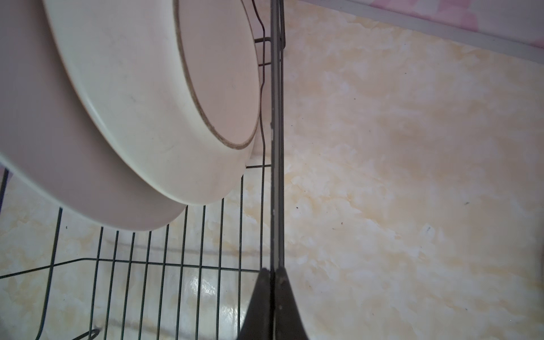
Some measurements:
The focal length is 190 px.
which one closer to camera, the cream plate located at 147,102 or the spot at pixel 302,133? the cream plate located at 147,102
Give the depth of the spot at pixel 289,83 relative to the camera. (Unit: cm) around 27.3 cm
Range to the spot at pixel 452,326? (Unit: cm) around 19.3 cm
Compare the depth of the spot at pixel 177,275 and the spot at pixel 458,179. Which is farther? the spot at pixel 177,275
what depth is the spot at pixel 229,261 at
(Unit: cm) around 25.1 cm
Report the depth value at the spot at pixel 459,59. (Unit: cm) around 23.1 cm
